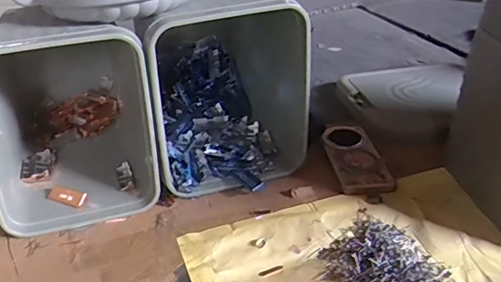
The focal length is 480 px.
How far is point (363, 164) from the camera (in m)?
0.71
